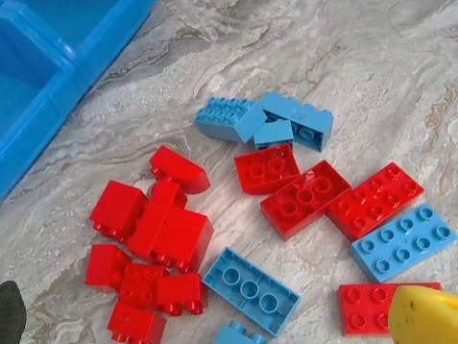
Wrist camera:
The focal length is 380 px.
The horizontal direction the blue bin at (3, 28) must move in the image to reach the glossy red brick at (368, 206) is right.
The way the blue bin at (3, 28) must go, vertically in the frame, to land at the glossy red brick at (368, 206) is down.
